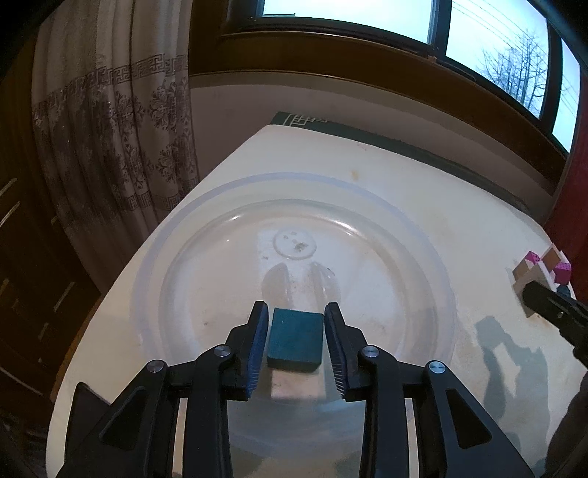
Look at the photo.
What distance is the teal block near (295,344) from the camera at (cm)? 10.8
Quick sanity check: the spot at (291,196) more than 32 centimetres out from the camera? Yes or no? No.
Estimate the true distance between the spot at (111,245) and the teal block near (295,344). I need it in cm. 79.4
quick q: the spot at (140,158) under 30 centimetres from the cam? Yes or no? No.
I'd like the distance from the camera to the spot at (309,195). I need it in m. 0.242
